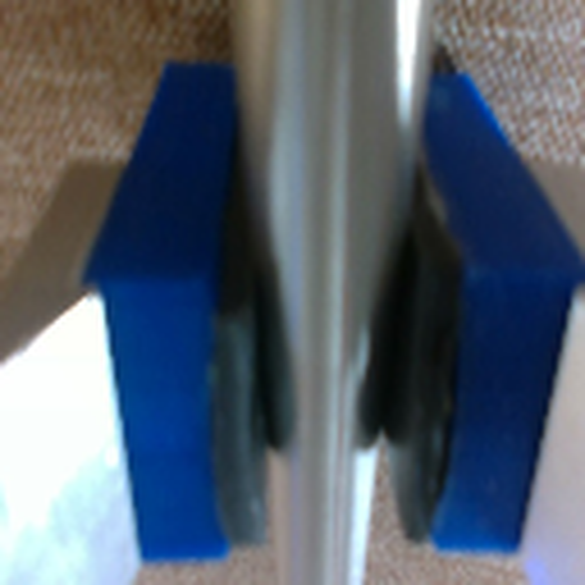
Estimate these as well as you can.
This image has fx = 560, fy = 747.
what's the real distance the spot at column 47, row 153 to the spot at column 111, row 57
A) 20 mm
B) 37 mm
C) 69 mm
A

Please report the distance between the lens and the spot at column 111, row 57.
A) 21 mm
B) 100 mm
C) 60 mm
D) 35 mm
B

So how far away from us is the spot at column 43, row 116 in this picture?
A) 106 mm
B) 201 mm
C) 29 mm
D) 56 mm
A

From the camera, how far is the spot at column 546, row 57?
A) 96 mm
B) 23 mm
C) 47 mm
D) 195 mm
A

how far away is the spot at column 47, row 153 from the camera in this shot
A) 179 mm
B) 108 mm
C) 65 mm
B

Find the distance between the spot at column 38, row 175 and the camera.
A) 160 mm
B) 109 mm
B

